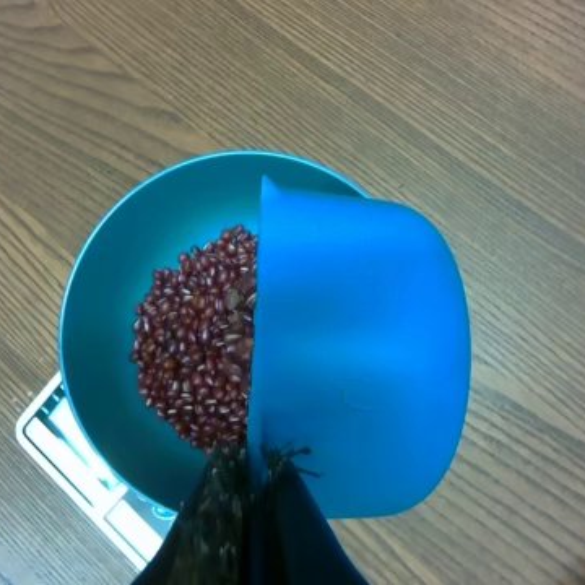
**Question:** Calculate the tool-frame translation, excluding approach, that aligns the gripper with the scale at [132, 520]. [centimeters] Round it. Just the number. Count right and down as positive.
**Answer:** [-8, 18]

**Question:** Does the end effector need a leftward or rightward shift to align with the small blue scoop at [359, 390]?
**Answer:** right

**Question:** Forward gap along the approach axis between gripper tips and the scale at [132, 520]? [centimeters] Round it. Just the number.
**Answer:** 15

